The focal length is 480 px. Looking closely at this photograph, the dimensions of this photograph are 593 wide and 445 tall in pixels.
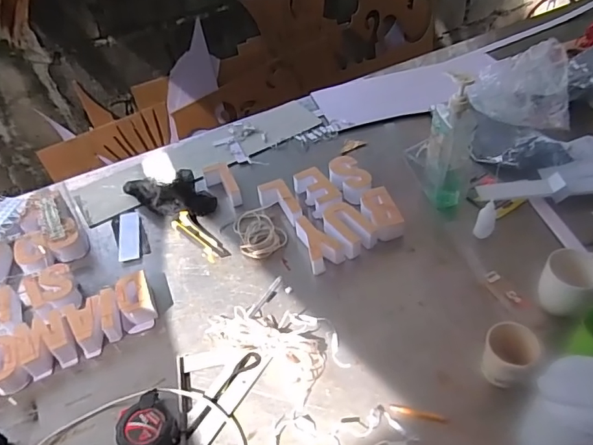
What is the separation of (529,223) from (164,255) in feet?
2.500

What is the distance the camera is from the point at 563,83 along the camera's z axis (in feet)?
3.920

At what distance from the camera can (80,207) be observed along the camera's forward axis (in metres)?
1.111

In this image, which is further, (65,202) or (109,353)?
(65,202)

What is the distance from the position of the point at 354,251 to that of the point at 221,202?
34.9 centimetres

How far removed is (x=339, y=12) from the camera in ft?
7.131

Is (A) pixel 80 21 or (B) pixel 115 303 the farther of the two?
(A) pixel 80 21

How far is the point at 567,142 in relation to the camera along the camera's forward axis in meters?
1.168

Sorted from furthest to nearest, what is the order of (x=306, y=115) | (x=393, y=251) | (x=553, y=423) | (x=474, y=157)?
(x=306, y=115) → (x=474, y=157) → (x=393, y=251) → (x=553, y=423)

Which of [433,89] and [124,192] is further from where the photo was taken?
[433,89]

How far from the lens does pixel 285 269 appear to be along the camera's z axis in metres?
0.933

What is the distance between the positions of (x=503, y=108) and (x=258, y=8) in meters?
1.179

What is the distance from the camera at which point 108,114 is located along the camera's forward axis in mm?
1887

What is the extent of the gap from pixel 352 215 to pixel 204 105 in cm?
127.0

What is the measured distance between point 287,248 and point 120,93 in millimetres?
1232

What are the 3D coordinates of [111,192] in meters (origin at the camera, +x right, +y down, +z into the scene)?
(-0.435, -0.071, 1.155)

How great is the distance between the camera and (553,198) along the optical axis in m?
0.990

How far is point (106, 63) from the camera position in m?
1.791

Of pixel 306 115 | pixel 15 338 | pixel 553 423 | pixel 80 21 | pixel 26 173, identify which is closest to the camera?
pixel 553 423

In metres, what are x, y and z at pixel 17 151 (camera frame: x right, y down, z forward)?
(-1.017, -0.260, 1.816)

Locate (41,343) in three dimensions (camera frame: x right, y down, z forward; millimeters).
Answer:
(-417, 198, 812)

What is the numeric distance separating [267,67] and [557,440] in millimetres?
1862

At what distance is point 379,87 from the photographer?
4.558ft
